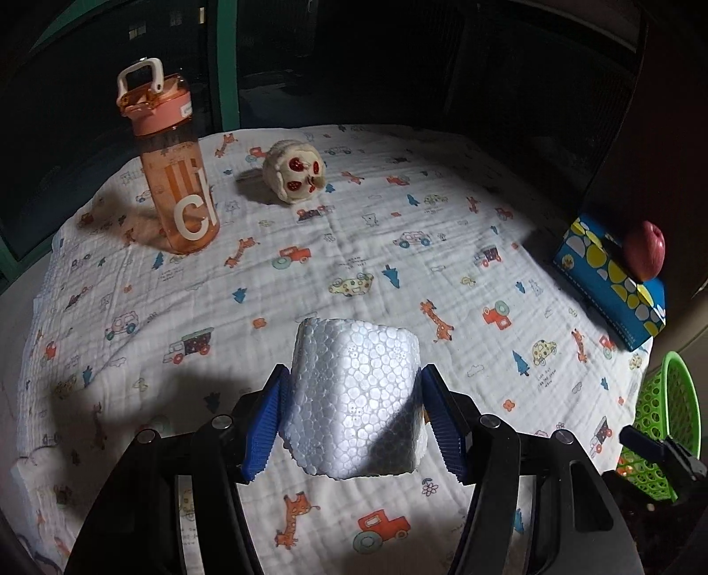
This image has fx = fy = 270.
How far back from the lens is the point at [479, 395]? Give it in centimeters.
22.3 centimeters.

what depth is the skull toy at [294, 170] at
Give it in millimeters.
312 millimeters.

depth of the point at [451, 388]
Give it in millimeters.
226 millimeters.

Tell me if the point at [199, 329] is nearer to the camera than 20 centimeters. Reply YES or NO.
NO.

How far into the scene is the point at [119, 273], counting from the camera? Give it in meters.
0.261 meters.

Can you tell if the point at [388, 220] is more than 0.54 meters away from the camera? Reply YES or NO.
NO.

